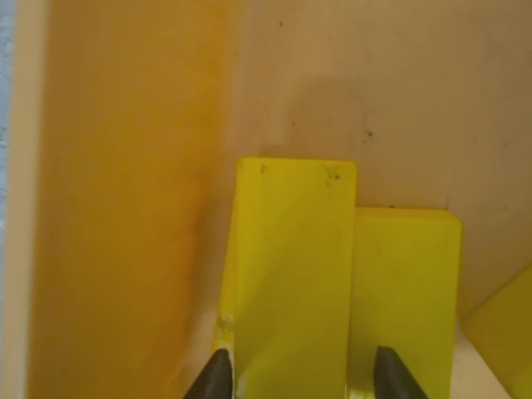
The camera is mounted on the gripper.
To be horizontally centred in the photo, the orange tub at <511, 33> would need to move left.
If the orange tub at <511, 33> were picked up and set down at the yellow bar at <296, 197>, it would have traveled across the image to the left.
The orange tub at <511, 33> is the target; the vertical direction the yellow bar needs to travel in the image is up.
